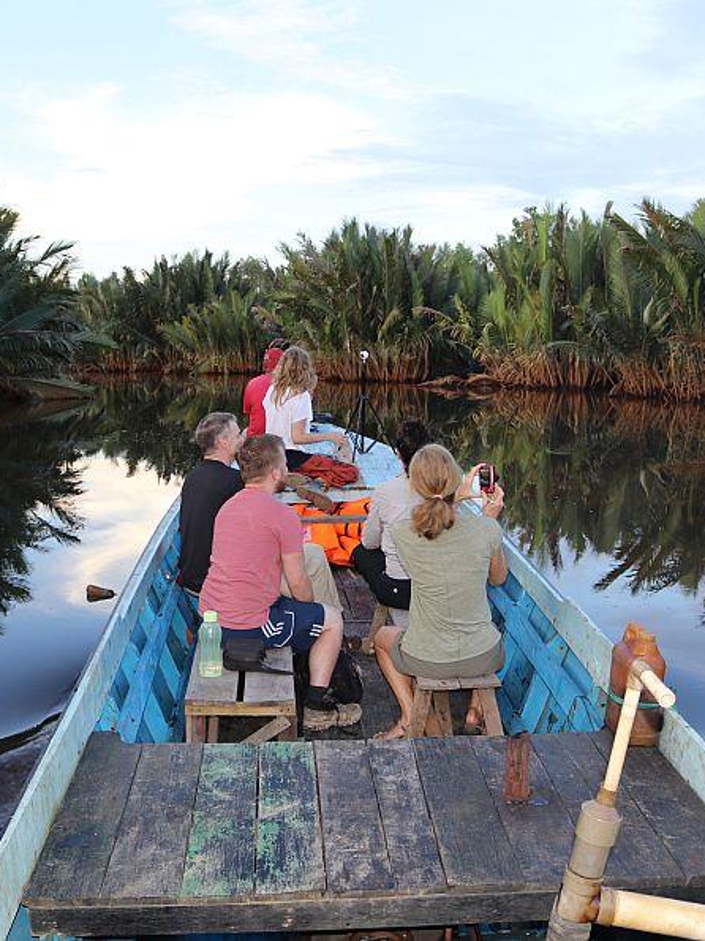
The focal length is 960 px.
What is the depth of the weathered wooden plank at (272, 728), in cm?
412.9
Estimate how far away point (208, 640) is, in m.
4.223
